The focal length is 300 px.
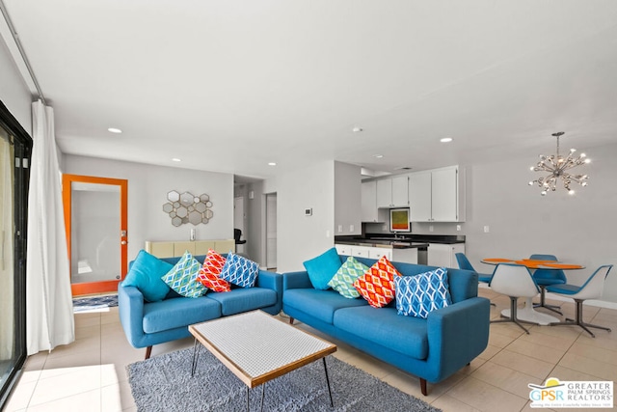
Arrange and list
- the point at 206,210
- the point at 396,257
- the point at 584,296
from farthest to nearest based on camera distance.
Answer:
the point at 206,210 → the point at 396,257 → the point at 584,296

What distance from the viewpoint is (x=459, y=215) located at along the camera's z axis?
5.64 meters

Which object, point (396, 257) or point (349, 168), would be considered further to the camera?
point (349, 168)

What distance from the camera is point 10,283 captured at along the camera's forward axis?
245 cm

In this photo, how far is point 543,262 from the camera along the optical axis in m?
3.90

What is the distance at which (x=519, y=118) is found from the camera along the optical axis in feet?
10.4

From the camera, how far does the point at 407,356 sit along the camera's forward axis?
211 centimetres

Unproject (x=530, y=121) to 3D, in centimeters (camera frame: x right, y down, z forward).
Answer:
(243, -93, 325)

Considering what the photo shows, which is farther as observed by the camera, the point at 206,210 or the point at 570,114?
the point at 206,210

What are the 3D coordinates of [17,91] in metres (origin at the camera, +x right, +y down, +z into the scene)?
(-2.27, -0.90, 2.32)

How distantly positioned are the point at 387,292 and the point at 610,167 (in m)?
4.21

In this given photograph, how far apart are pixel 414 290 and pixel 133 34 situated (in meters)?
2.70

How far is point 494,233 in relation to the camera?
17.8 ft

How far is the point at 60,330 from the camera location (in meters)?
2.90

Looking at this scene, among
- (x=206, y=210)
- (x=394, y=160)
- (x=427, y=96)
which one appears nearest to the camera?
(x=427, y=96)

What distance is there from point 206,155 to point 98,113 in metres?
1.95

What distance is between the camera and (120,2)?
5.06ft

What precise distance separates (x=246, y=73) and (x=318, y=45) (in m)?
0.65

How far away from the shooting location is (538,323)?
11.4ft

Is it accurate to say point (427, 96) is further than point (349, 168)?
No

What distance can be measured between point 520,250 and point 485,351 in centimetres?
313

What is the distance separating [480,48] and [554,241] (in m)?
4.31

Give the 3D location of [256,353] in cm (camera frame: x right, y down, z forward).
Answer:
(-32, 91, 183)
